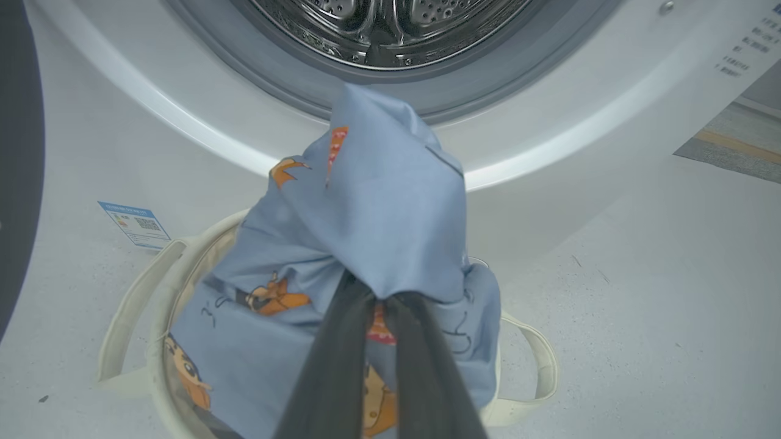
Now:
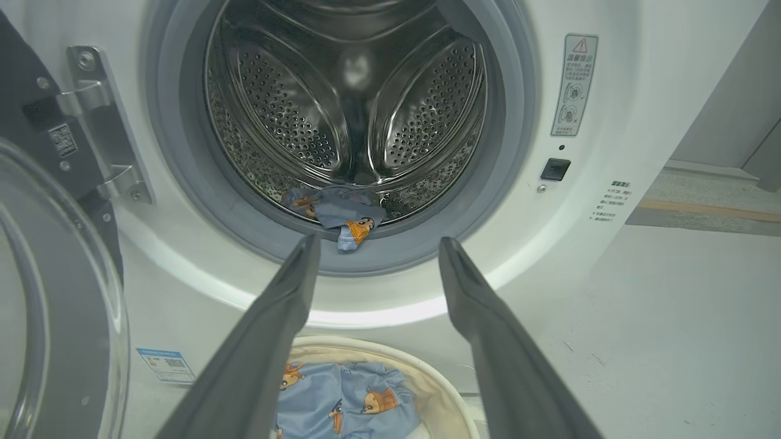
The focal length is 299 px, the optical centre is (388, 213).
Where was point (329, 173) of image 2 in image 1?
[339, 23]
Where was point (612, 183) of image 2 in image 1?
[774, 8]
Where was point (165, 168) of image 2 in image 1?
out of view
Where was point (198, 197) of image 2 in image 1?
out of view
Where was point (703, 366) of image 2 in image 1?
[708, 297]
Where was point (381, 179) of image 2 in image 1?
[402, 40]
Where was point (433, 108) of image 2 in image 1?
out of view
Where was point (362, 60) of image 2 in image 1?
out of view
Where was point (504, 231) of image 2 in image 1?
[588, 77]
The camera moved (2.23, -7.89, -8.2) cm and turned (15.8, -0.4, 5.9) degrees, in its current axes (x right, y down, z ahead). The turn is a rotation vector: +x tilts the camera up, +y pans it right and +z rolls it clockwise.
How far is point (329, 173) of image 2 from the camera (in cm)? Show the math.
In image 1: (339, 23)
Lens distortion: small
Corrected for the turn = (339, 23) rotated by (-15.8, 0.4, -5.9) degrees = (334, 129)
Disparity in y = 129 - 173 = -44 px
Pixels from centre = 129 - 213 = -84 px
Depth = (focal length × move down - pixels from centre × move ahead) / disparity = (299 × (-7.89) - (-84) × (-8.2)) / (-44) = (-2359.11 - 688.8) / (-44) = -3047.91 / (-44) = 69.3 cm
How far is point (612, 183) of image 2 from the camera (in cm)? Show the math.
In image 1: (774, 8)
Lens distortion: too large to triangulate
Estimated depth ≈ 28.1 cm
